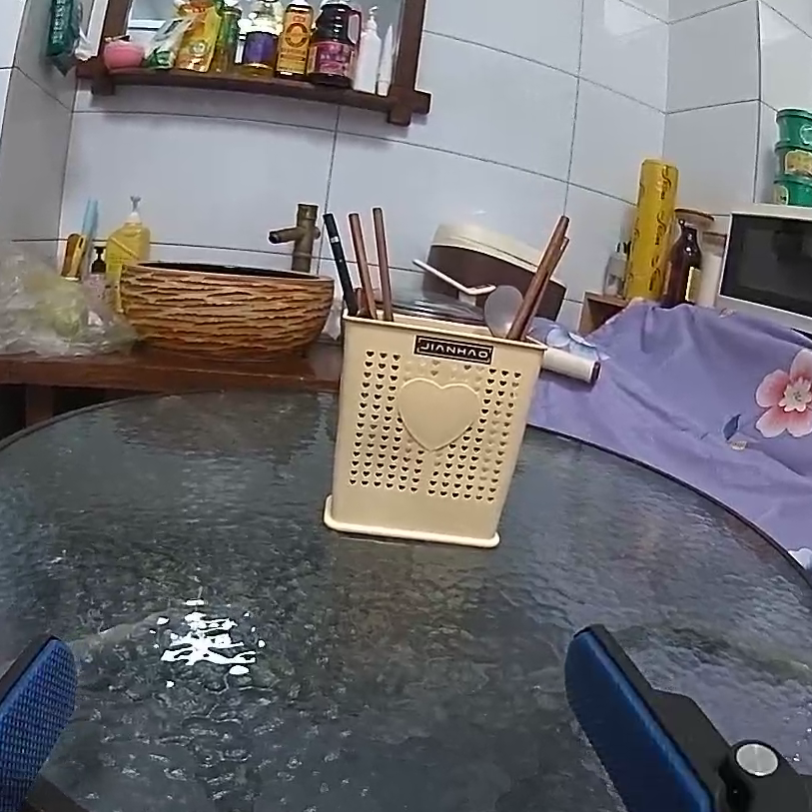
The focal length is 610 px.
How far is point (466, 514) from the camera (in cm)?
44.2
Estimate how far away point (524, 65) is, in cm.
122.3
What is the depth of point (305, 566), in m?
0.398
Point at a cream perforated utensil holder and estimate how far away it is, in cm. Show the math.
Position in the image: (431, 397)
Edge pixels: (339, 420), (522, 440)
Size in pixels = sqrt((522 - 339)^2 + (440 - 420)^2) = 184 px
True size: about 13.1 cm
Depth = focal length * true size / size in pixels = 610 * 13.1 / 184 = 43.4 cm
